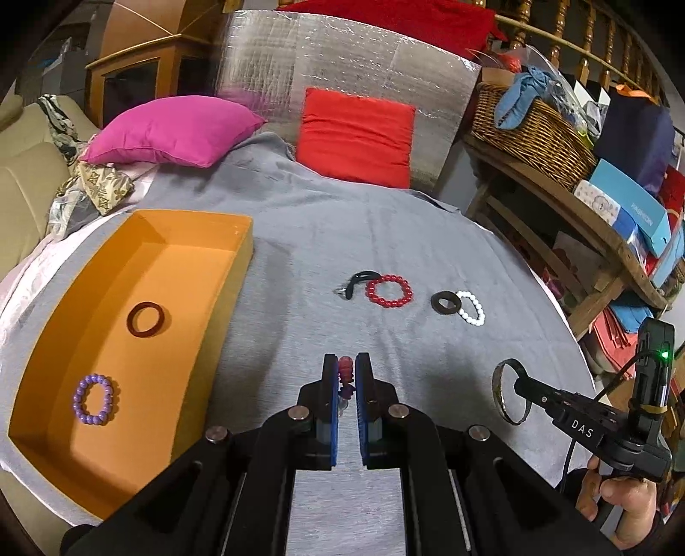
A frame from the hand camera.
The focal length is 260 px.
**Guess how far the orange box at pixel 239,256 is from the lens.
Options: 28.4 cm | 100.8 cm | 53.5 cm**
28.4 cm

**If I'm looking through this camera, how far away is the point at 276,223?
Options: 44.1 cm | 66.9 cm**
44.1 cm

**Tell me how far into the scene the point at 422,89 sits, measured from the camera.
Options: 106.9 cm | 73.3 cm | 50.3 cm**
73.3 cm

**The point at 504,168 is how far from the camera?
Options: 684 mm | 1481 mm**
684 mm

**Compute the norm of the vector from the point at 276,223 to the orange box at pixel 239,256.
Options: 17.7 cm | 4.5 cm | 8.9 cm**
17.7 cm

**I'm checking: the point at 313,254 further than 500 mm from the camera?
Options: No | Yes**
No

